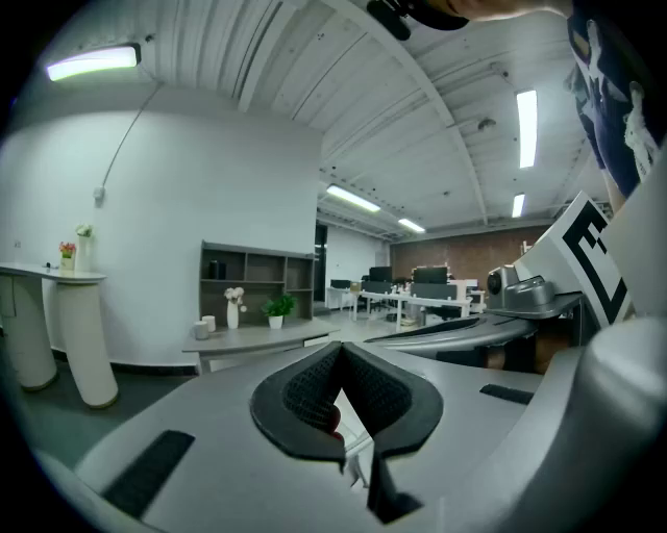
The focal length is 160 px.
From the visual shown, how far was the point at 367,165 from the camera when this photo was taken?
2.261m

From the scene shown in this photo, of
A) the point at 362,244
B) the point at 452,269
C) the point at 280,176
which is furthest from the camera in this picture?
the point at 362,244

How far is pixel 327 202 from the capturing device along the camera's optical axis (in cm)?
349.4

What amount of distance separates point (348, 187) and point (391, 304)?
3.466 metres

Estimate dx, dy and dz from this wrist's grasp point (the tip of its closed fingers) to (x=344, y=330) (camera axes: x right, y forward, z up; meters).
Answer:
(0.175, 2.960, -1.250)

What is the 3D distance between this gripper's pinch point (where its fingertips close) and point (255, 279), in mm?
1275

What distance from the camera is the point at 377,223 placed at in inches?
179.21

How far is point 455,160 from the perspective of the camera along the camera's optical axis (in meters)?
1.768

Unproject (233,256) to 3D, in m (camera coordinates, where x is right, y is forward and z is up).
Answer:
(-0.779, 1.085, 0.079)

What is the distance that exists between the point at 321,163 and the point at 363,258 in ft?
12.384

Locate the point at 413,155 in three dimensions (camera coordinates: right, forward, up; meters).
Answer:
(1.148, 1.899, 1.649)

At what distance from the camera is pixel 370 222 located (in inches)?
173.30

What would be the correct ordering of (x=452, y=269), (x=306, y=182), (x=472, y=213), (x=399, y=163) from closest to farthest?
(x=306, y=182)
(x=399, y=163)
(x=472, y=213)
(x=452, y=269)

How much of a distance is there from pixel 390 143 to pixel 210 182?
2.149m

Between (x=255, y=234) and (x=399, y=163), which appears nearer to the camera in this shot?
(x=255, y=234)

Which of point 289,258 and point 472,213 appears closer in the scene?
point 289,258

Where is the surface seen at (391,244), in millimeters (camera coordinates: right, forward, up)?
(2166, 5873, 884)

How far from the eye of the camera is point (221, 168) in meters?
1.013

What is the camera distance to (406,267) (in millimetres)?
5537

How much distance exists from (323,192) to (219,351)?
3099mm

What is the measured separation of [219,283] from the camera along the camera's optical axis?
102.0 centimetres

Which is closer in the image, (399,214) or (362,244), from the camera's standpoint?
(399,214)

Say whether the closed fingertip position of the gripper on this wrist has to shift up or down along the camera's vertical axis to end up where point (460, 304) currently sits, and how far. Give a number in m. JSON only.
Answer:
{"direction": "down", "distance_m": 0.499}

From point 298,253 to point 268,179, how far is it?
2.451 feet

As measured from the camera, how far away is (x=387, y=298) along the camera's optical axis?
292.4cm

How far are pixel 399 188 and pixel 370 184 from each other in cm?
61.3

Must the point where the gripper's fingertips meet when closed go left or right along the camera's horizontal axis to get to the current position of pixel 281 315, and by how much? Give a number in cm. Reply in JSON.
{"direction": "left", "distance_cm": 39.9}
